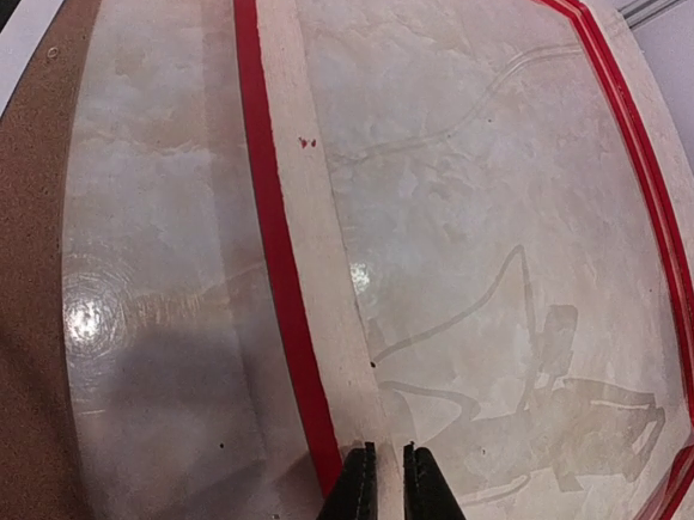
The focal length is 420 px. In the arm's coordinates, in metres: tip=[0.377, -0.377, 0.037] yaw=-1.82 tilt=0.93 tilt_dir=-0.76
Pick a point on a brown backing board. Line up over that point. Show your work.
Brown backing board: pixel (32, 392)
Where the gripper would land: (338, 451)
Gap right in the picture ≈ -0.085 m
Gap up in the picture ≈ 0.011 m
Picture right, in the arm's axes = (cos(yaw), sin(yaw)) = (cos(-1.82), sin(-1.82)) = (-0.247, -0.969)
Picture up, in the arm's axes = (-sin(yaw), cos(yaw)) = (0.969, -0.247)
Move = gap right · picture right + gap up · picture up = -0.085 · (-0.247, -0.969) + 0.011 · (0.969, -0.247) = (0.032, 0.080) m
Target = tip + move = (0.377, -0.377) + (0.032, 0.080) = (0.409, -0.297) m
Length of the move = √(0.032² + 0.080²) = 0.086 m
Already lined up (within 0.02 m)? 0.086 ≥ 0.02, so no
